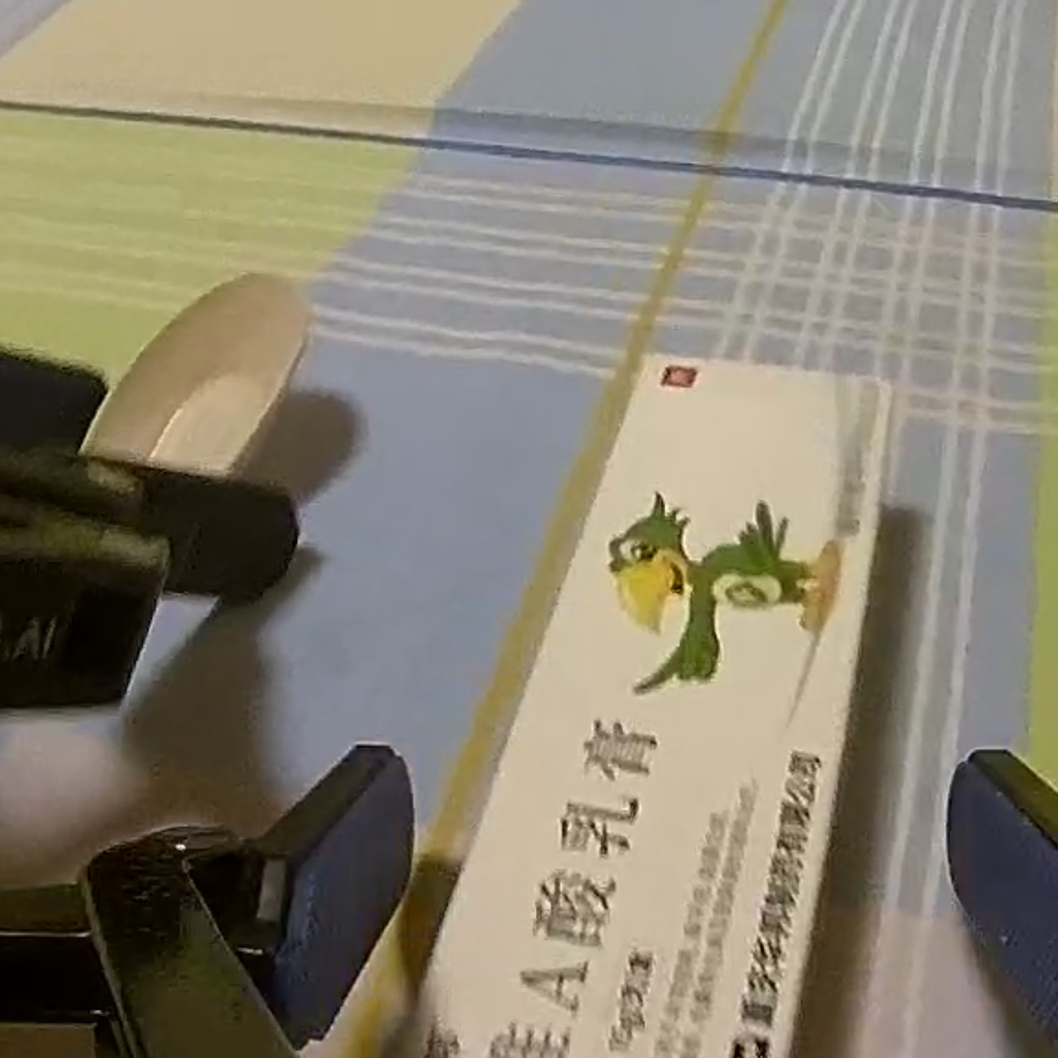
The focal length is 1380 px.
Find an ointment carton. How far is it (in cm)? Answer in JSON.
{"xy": [680, 794], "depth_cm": 15.3}
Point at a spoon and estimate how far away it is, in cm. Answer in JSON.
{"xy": [212, 382], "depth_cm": 22.8}
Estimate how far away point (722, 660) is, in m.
0.167
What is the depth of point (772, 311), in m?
0.267
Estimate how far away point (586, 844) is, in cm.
14.9
